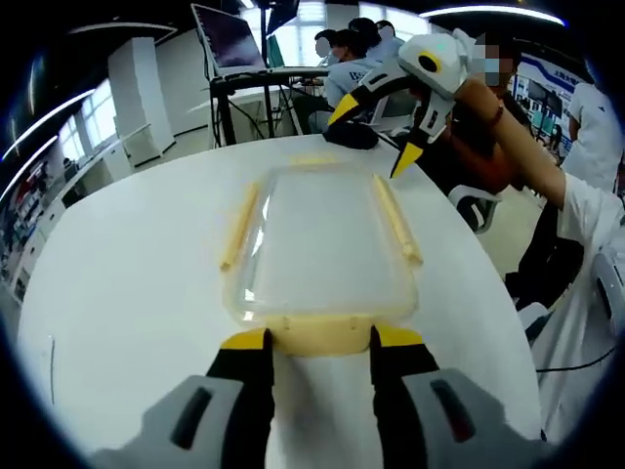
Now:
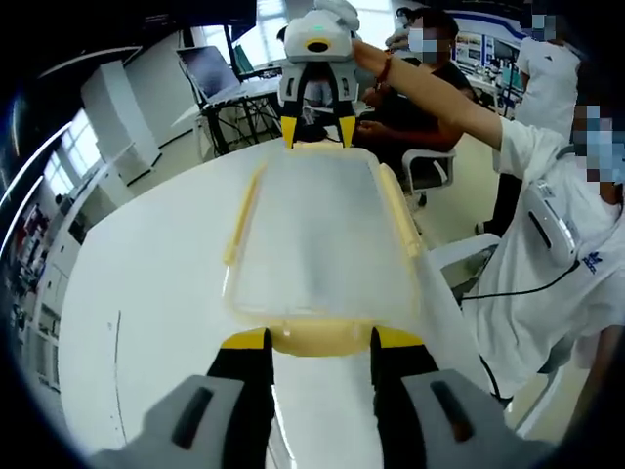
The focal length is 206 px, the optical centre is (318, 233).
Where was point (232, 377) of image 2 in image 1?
on the gripper
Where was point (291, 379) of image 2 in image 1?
out of view
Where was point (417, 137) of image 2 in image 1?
[469, 171]
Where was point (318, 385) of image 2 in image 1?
out of view
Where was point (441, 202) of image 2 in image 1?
hidden
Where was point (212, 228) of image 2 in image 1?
[163, 271]
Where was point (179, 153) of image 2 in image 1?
[192, 145]
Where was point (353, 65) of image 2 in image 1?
moved
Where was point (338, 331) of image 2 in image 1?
moved
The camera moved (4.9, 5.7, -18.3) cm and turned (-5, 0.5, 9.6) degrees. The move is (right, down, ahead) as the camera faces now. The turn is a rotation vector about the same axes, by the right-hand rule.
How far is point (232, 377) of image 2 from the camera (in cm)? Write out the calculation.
Match in image 1: it moves with the camera, so can't triangulate
Depth by eye: about 6.1 cm
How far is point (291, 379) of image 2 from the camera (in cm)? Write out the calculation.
Match in image 1: out of view, so can't triangulate
Depth by eye: about 17.8 cm
